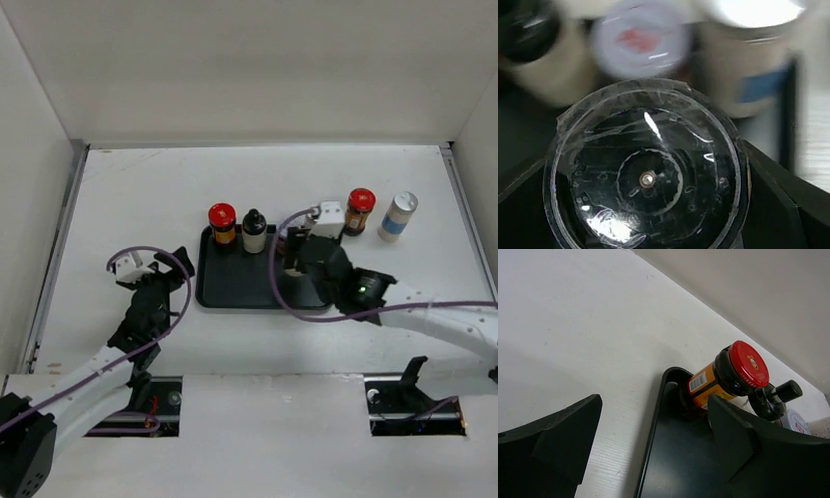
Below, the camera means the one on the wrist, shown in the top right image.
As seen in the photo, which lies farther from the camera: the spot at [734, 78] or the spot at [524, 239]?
spot at [734, 78]
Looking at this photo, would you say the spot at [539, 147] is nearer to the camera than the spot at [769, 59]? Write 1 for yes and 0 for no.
0
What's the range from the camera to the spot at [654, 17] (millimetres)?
255
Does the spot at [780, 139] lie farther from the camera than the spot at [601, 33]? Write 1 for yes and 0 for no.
1
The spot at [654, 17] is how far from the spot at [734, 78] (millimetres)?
65
